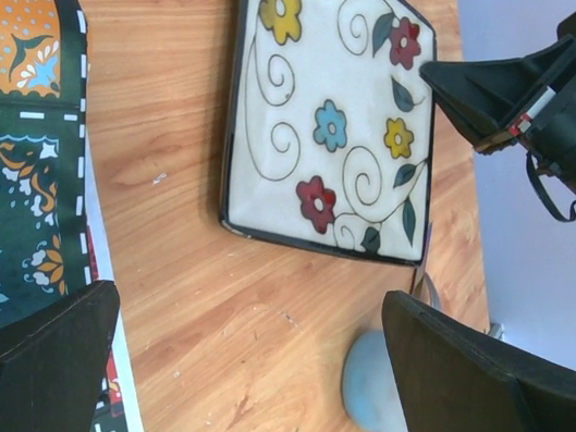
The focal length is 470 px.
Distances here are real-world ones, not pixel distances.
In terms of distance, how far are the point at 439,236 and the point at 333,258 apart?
22.9 centimetres

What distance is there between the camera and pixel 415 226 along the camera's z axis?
40.4 centimetres

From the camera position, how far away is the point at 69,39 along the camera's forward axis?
0.170 metres

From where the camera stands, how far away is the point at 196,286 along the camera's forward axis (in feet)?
0.829

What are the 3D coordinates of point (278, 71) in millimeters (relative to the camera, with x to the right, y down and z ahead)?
(-7, -89, 295)

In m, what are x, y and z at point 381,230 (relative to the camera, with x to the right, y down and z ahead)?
(0.071, 0.011, 0.369)

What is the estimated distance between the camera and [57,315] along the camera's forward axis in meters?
0.104

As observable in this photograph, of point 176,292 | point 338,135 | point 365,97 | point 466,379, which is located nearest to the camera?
point 466,379

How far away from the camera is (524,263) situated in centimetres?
72.2

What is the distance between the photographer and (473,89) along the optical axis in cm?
40.7

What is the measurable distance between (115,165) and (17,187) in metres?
0.052

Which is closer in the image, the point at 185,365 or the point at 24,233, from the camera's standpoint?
the point at 24,233

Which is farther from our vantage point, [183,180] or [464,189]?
[464,189]

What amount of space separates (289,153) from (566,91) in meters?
0.239

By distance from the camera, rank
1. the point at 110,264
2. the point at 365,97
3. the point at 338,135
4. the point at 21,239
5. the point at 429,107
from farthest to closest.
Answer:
the point at 429,107 > the point at 365,97 > the point at 338,135 > the point at 110,264 > the point at 21,239

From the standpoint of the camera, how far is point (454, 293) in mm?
588

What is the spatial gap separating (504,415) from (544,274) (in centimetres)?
72.1

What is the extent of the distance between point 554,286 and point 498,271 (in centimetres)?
7.7

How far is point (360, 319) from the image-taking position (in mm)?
399

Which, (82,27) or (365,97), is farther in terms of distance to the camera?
(365,97)

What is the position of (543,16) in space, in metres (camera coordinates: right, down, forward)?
(0.317, -0.248, 0.619)

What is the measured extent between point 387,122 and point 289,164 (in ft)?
0.389

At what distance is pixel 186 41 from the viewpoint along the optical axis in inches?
9.93
